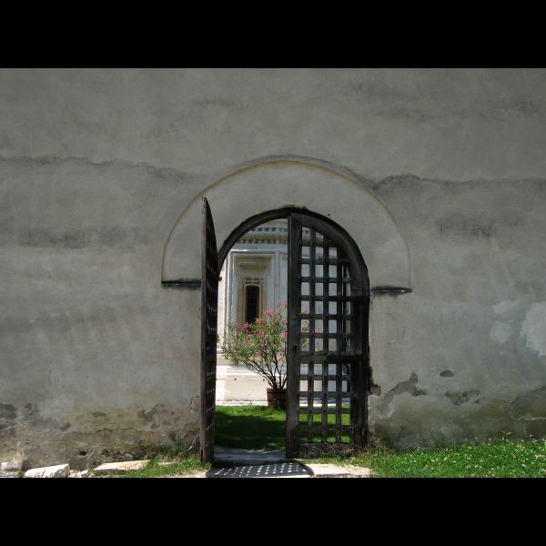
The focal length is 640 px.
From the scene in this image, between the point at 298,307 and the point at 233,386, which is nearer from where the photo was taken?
the point at 298,307

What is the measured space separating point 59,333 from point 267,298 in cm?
1113

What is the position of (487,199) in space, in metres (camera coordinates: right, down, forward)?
(2.18, -0.74, 6.50)

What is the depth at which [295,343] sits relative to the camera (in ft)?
20.9

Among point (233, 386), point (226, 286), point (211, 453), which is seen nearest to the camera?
point (211, 453)

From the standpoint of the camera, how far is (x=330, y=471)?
5.61 meters

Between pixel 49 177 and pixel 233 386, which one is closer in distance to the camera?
pixel 49 177

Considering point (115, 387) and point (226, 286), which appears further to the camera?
point (226, 286)

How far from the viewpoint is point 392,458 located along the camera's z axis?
596 cm

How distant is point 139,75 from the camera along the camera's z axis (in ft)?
21.3

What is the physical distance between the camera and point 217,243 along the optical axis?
6.34 meters

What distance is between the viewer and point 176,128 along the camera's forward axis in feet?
21.0

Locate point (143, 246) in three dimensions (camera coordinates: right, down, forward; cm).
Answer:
(-128, -26, 629)

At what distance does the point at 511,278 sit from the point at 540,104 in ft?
6.09

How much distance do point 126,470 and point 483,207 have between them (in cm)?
429

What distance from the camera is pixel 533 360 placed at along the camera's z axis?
640cm

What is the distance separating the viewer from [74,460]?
609 centimetres

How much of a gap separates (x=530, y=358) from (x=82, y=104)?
5.19 m

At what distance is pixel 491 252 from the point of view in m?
6.46

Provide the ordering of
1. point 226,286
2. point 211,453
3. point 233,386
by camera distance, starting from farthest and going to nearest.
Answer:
point 226,286 > point 233,386 > point 211,453

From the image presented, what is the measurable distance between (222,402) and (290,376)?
6.70 metres

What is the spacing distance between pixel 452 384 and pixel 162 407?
285 cm

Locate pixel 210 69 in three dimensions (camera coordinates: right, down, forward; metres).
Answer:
(-0.64, -2.07, 6.51)
